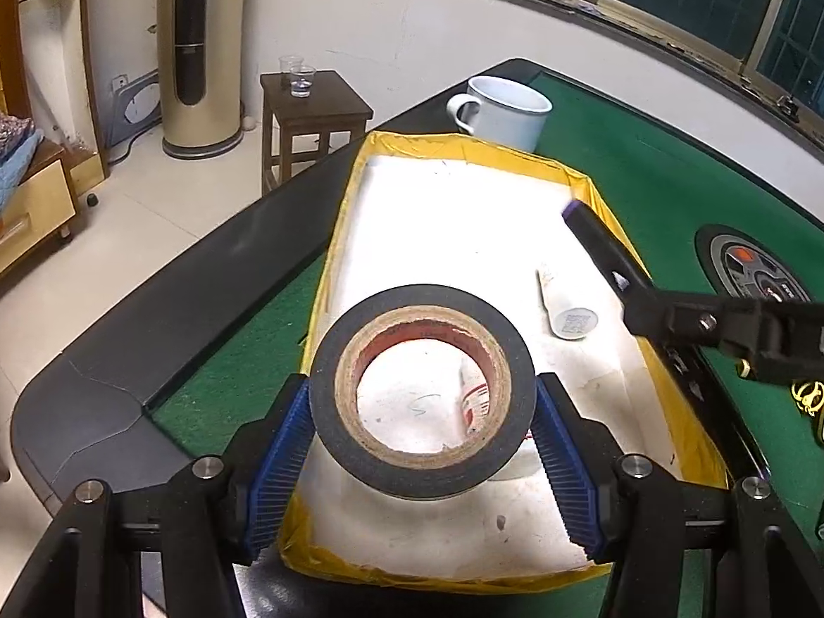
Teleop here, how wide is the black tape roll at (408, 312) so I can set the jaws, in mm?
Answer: 58 mm
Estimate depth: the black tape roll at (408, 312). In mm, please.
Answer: 118 mm
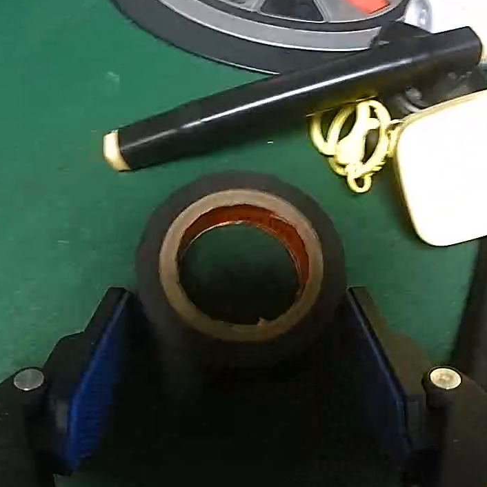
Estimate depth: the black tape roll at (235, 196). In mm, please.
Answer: 130 mm
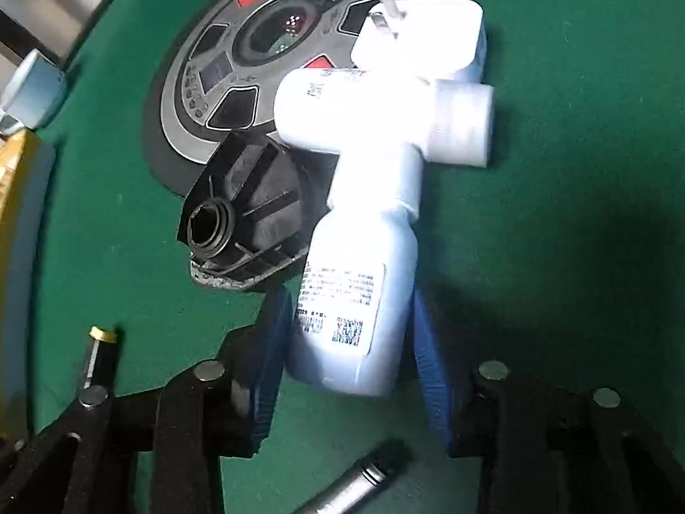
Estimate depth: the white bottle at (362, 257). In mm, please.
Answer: 107 mm
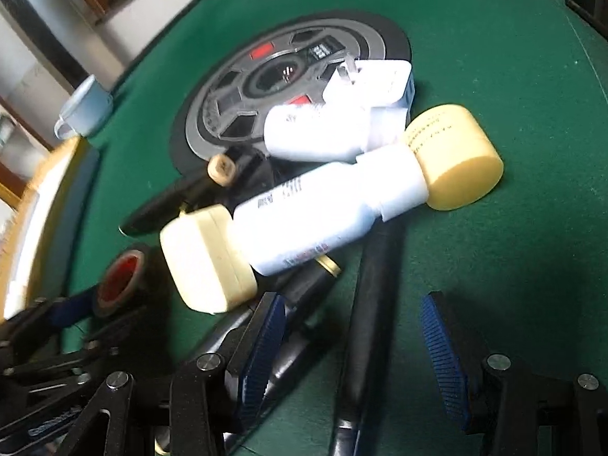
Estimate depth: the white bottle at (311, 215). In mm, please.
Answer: 127 mm
